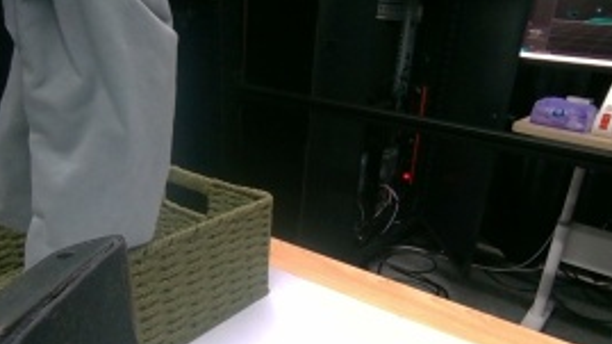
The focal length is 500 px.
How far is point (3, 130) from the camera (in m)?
0.325
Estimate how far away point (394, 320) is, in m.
0.548
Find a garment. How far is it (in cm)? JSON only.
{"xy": [80, 96], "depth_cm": 29.0}
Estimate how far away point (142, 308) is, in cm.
42.2
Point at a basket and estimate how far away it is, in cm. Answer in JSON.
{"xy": [199, 242], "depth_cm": 45.9}
